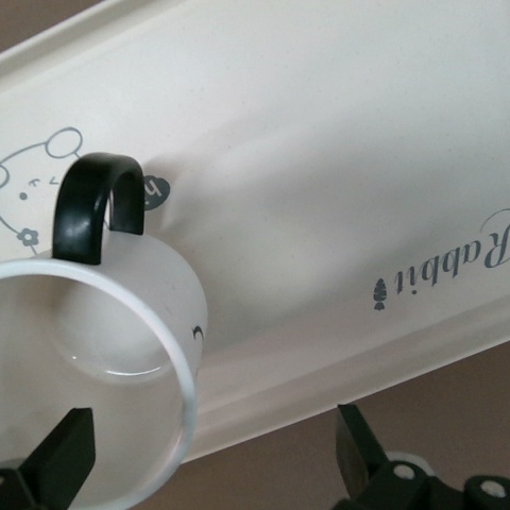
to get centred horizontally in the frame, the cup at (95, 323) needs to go right.
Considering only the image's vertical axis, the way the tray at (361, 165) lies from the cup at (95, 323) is up.
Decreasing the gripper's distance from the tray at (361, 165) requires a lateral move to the right.
